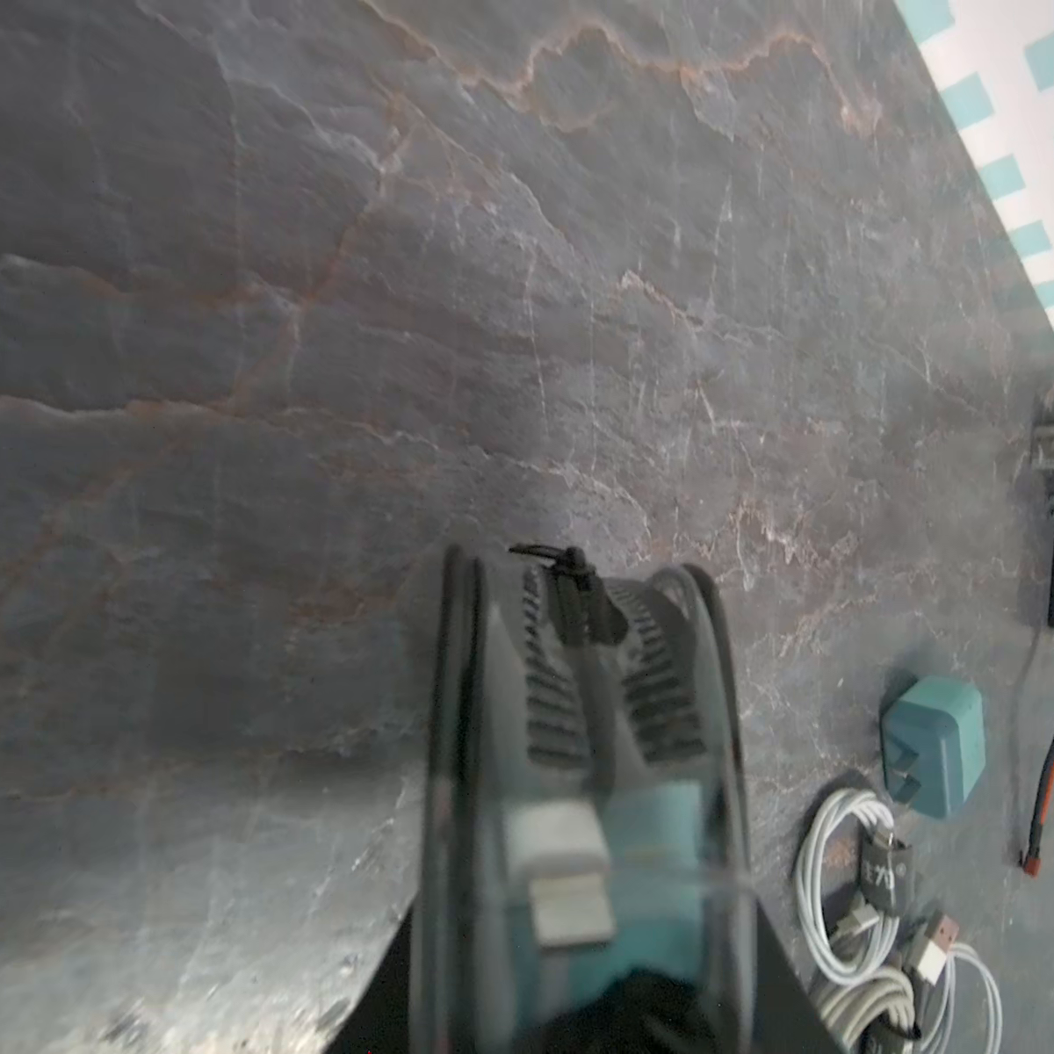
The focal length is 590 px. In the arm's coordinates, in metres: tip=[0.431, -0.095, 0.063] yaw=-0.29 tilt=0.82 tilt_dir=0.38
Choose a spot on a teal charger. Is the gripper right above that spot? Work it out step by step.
Teal charger: at (655, 875)
Where the gripper would land: (439, 753)
Offset right in the picture ≈ -0.021 m (measured parallel to the ground, though from here the point appears right of the landing spot)
Offset up in the picture ≈ 0.020 m (measured parallel to the ground, though from here the point appears below the landing spot)
Picture right, in the arm's axes = (cos(yaw), sin(yaw)) = (cos(-0.29), sin(-0.29)) = (0.958, -0.286)
Picture up, in the arm's axes = (-sin(yaw), cos(yaw)) = (0.286, 0.958)
Move = offset right × picture right + offset up × picture up = -0.021 × (0.958, -0.286) + 0.020 × (0.286, 0.958) = (-0.014, 0.025) m
Goal = tip + move = (0.431, -0.095) + (-0.014, 0.025) = (0.417, -0.070) m
Distance to move = √((-0.014)² + 0.025²) = 0.029 m
Lined up (within 0.02 m)? 0.029 ≥ 0.02, so no
